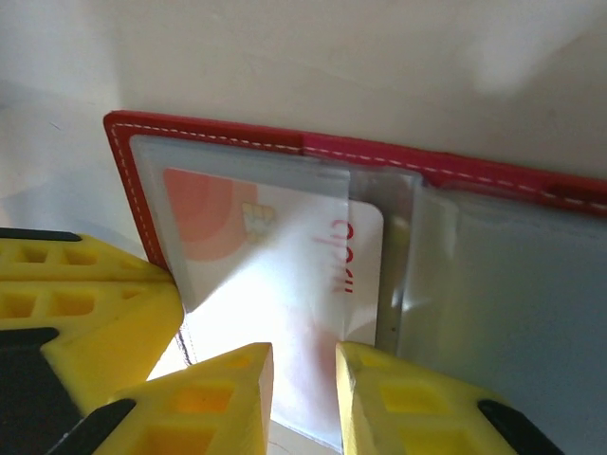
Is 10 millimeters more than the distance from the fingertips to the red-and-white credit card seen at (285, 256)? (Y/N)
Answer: N
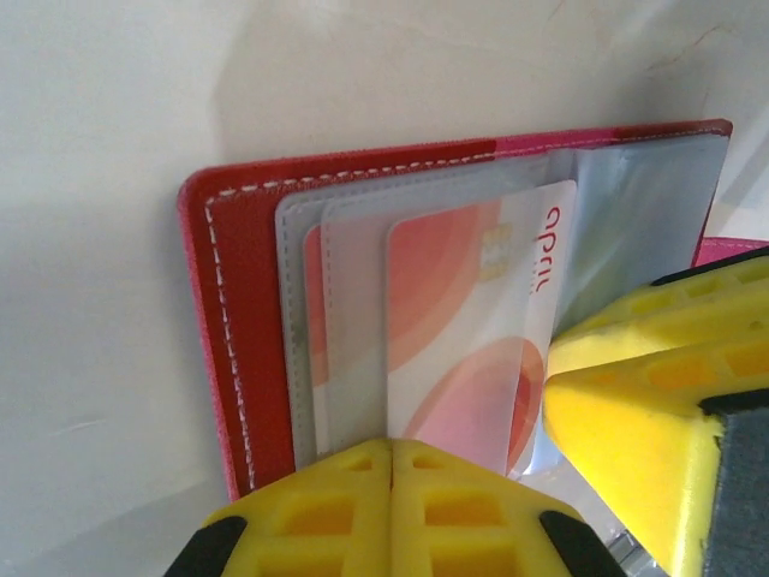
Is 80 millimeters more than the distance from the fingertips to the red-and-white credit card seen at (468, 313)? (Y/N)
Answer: Y
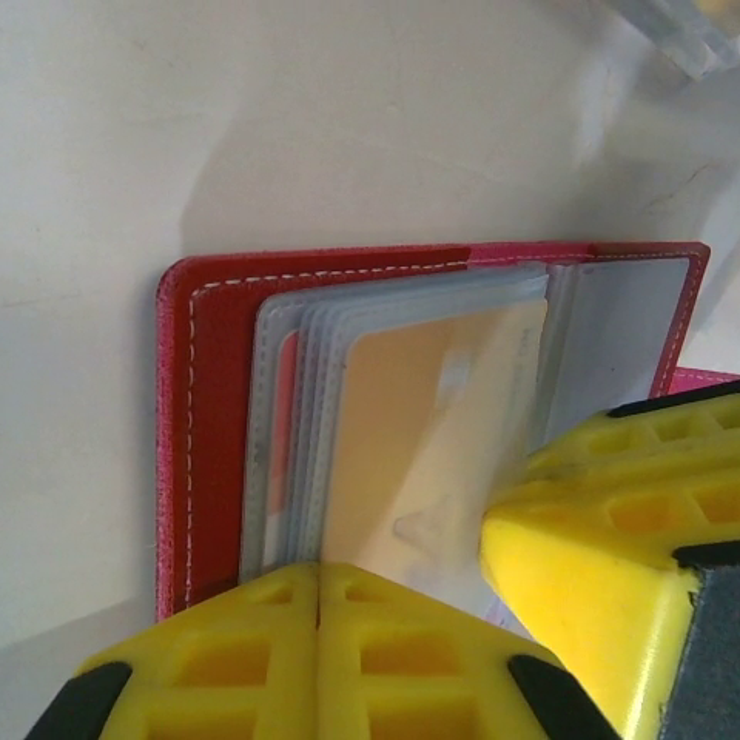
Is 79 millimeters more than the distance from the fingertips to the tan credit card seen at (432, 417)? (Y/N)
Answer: Y
